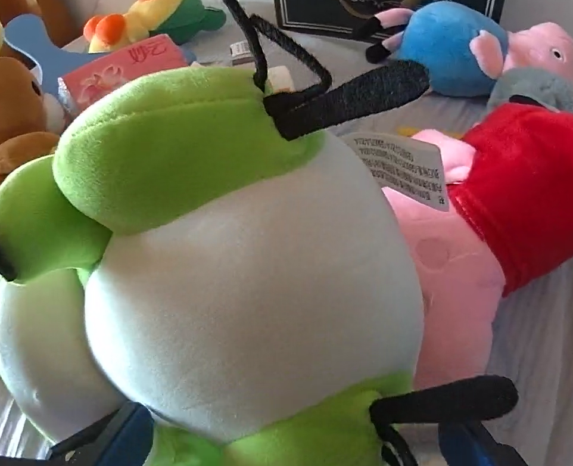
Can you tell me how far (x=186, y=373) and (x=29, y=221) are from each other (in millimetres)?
63

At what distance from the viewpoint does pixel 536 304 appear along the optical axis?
0.201 m

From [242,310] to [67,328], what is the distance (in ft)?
0.200

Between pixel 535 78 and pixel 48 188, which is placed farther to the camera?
pixel 535 78

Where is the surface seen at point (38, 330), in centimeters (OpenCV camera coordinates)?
(-8.1, 2.7, 9.6)

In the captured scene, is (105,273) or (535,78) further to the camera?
(535,78)

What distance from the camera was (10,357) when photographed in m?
0.092

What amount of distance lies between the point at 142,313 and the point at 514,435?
0.201 metres

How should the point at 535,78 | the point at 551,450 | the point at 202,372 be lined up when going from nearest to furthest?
the point at 202,372, the point at 551,450, the point at 535,78

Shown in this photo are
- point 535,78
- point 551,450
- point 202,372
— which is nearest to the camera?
point 202,372

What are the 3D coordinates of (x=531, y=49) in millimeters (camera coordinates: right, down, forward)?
(199, -167, 232)

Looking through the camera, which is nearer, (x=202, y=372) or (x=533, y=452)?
(x=202, y=372)

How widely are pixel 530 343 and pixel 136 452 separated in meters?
0.222

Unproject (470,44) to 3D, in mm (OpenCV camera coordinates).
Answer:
(140, -156, 238)

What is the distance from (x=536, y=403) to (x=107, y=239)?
9.10 inches

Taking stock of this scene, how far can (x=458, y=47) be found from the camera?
248mm

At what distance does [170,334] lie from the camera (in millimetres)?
90

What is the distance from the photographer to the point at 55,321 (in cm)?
9.9

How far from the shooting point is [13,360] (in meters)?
0.092

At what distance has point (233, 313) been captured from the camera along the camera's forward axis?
0.291ft

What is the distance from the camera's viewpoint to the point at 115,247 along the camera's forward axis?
9.8cm

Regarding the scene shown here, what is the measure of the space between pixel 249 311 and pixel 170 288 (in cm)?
2.2

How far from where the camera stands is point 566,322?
189mm
